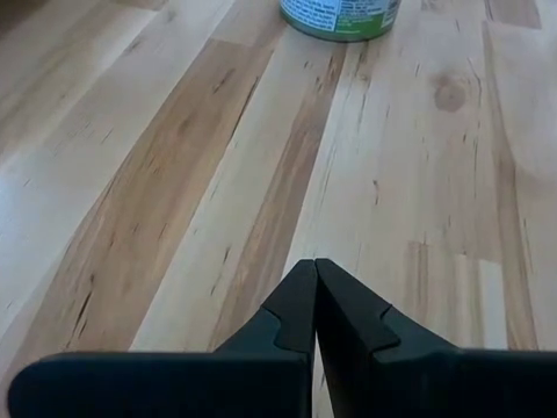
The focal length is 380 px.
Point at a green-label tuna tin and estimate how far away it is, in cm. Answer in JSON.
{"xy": [348, 21], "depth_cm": 23.2}
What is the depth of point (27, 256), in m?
0.148
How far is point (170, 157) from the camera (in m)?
0.181
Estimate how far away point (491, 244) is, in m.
0.163
